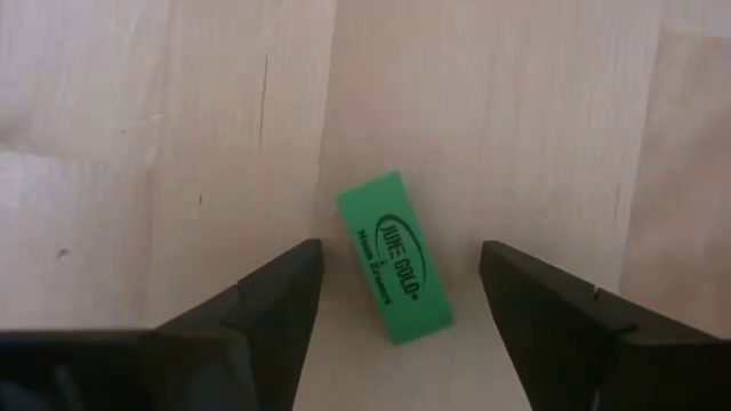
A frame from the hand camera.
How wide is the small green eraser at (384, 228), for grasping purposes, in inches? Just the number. 0.6
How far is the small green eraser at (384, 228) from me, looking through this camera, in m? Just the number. 0.086
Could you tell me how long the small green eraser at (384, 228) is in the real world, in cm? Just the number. 3.8
